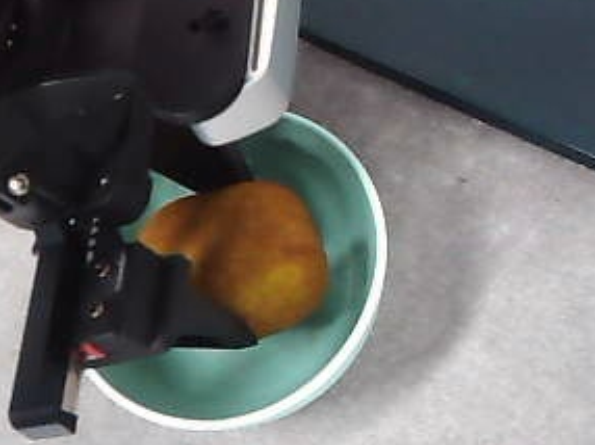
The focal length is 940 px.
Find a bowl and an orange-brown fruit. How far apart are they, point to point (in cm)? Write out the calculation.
Bowl: pixel (190, 389), depth ≈ 34.7 cm
Orange-brown fruit: pixel (250, 238), depth ≈ 30.2 cm
Gap across the image ≈ 5.7 cm
Depth gap = 34.7 − 30.2 = 4.5 cm
Total distance = √(gap across the image² + depth gap²) = √(5.7² + 4.5²) = 7.3 cm
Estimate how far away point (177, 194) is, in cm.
33.5
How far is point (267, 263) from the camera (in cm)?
30.1
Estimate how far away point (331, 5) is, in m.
0.40
